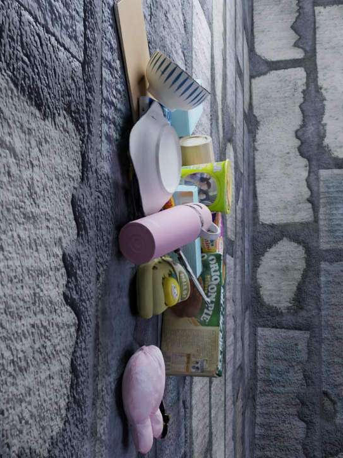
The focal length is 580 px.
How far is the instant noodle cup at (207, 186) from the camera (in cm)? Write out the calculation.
Edge pixels: (227, 159), (227, 213)
Physical span ≈ 11.1 cm
Span in pixels = 213 − 159 = 54 px
Depth = focal length × physical span ÷ span in pixels = 580 × 11.1 ÷ 54 = 119.2 cm
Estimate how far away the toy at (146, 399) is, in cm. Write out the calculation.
Edge pixels: (145, 345), (140, 452)
Physical span ≈ 16.4 cm
Span in pixels = √((145 − 140)² + (452 − 345)²) = 107 px
Depth = focal length × physical span ÷ span in pixels = 580 × 16.4 ÷ 107 = 88.9 cm
